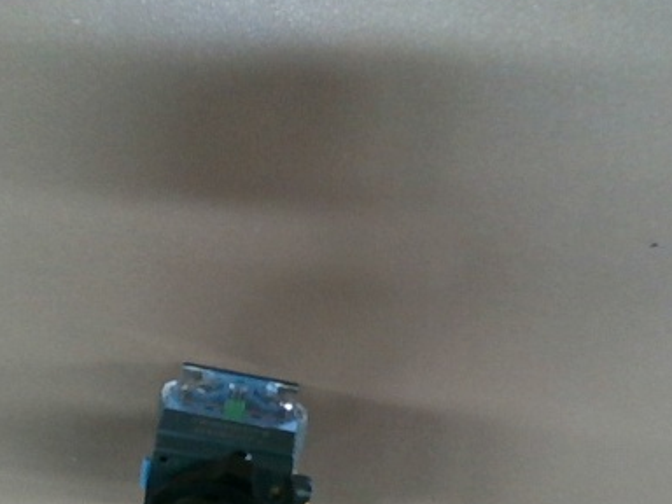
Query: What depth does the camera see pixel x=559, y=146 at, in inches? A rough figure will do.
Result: about 7 inches
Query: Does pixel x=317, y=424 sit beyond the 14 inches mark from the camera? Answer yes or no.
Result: no
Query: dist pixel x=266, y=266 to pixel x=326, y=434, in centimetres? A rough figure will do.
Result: about 5 centimetres
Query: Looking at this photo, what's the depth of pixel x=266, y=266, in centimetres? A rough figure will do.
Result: about 17 centimetres
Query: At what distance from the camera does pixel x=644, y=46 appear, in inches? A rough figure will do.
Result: about 6 inches
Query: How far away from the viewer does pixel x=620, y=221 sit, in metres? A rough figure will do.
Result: about 0.17 metres
